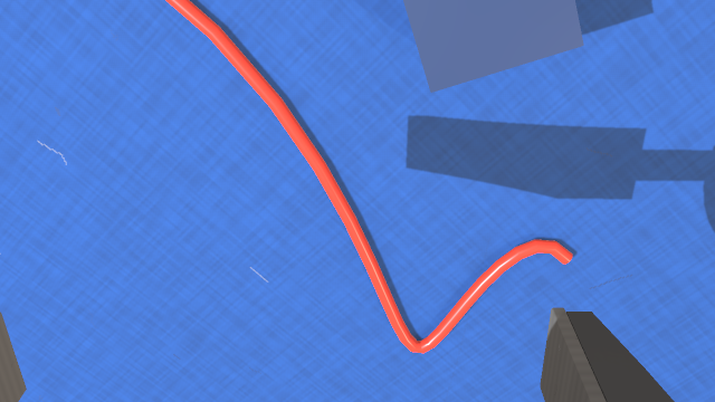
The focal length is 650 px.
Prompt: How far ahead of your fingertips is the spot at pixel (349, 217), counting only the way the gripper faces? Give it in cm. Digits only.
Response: 11.1

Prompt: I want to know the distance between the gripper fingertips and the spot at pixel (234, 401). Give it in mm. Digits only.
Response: 174

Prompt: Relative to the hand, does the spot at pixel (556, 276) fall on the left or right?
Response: right

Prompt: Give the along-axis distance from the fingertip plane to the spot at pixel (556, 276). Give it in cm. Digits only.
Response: 11.1

